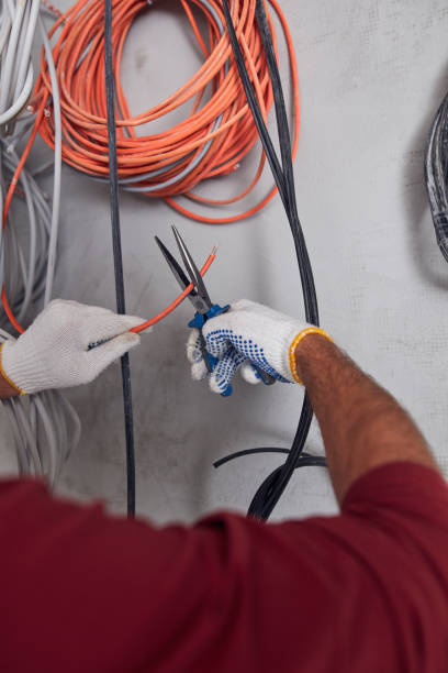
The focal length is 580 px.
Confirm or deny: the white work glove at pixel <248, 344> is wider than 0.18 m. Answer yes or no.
No.

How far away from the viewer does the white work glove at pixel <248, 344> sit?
That's 0.659 m.

